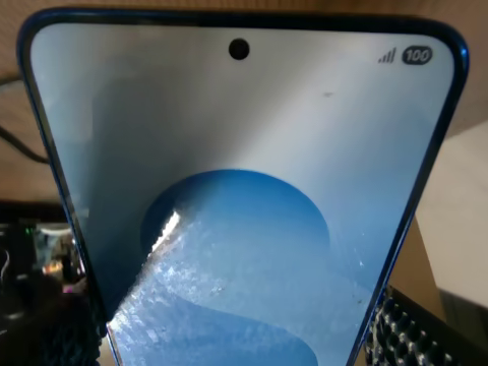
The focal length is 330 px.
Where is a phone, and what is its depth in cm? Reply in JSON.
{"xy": [245, 127], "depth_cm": 6.6}
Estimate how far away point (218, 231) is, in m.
0.078
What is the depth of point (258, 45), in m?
0.057
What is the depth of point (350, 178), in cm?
7.0
